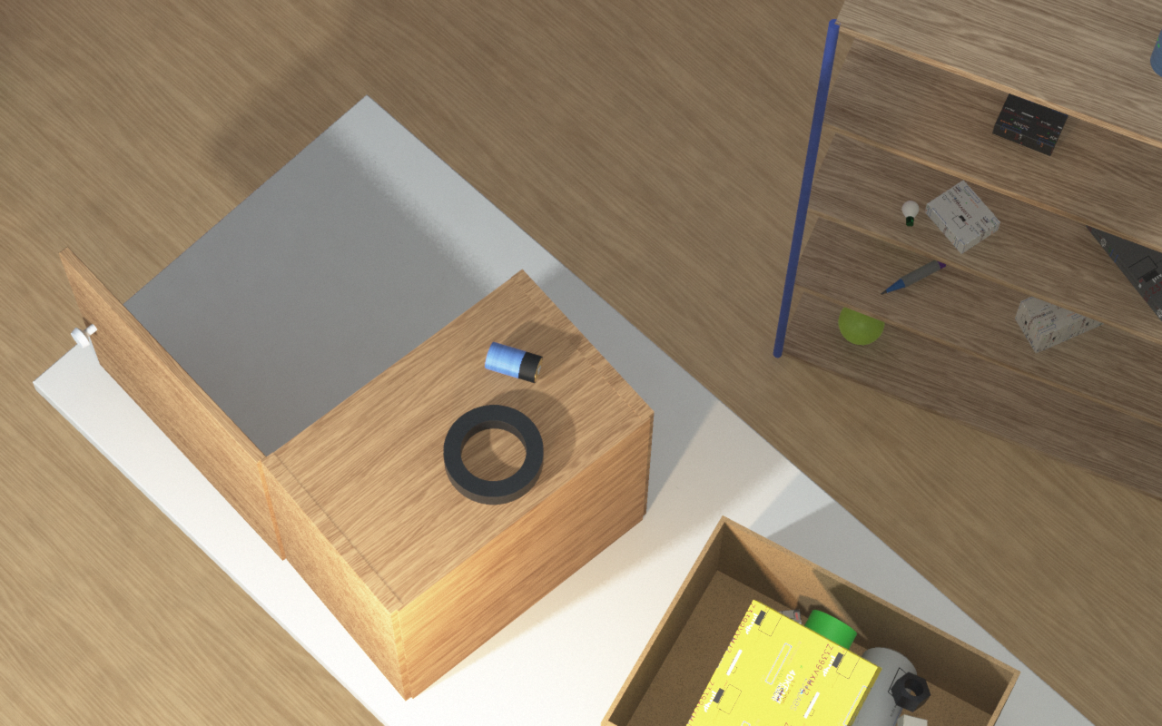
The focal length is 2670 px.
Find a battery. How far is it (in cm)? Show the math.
Position in the image: (513, 362)
Endpoints: (488, 354), (539, 370)
Span in the image = √((539 - 488)² + (370 - 354)²) = 53 px
Physical span ≈ 6.3 cm
Depth = focal length × physical span / span in the image = 2670 × 6.3 / 53 = 317.4 cm
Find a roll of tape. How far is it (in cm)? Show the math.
Position in the image: (489, 421)
Endpoints: (443, 454), (543, 454)
Span in the image = 543 - 443 = 100 px
Physical span ≈ 11.5 cm
Depth = focal length × physical span / span in the image = 2670 × 11.5 / 100 = 307.1 cm
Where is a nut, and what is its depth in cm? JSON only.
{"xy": [907, 698], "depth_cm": 316.6}
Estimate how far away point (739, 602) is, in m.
3.363
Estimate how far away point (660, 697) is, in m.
3.309
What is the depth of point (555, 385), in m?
3.138
